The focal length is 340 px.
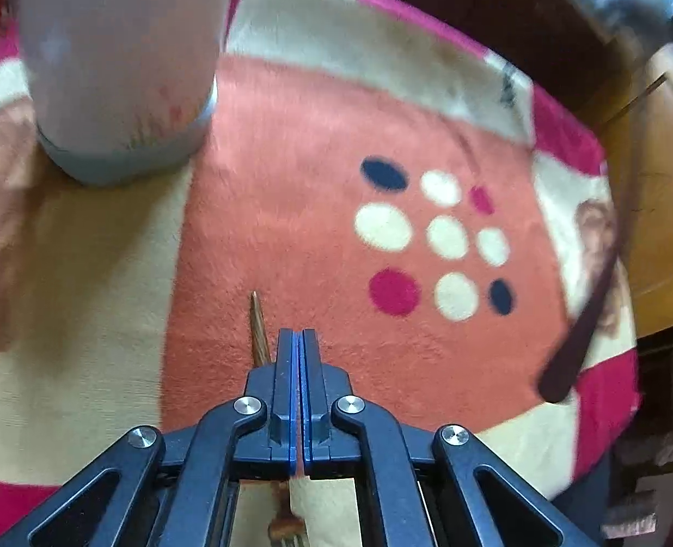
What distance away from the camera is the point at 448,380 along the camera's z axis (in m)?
0.19

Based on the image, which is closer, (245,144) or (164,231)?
(164,231)

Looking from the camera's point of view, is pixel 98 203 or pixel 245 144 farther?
pixel 245 144

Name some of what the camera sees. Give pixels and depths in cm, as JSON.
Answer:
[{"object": "tines", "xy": [293, 546], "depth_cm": 11.7}, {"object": "small bronze fork", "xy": [259, 323], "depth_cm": 14.8}, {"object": "white utensil holder", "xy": [117, 67], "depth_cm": 8.3}, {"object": "patterned cloth", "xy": [298, 133], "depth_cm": 19.7}]

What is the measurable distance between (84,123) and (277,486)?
17.8 centimetres

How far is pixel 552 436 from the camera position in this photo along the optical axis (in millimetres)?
217

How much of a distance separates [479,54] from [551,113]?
0.15 meters

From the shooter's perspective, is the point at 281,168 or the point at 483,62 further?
the point at 483,62

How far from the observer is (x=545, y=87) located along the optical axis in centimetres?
93.5

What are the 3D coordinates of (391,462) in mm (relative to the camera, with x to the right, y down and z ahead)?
(13, 40, 62)

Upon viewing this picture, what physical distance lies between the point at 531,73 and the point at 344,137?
115.0cm

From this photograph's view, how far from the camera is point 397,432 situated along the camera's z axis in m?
0.07

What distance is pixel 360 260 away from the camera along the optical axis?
186 millimetres

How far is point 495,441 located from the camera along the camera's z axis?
0.19 meters

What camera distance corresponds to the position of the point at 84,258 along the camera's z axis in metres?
0.12

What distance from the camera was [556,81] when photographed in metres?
0.90

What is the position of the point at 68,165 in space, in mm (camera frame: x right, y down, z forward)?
(-127, -52, 117)

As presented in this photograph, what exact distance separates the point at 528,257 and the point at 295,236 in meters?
0.22
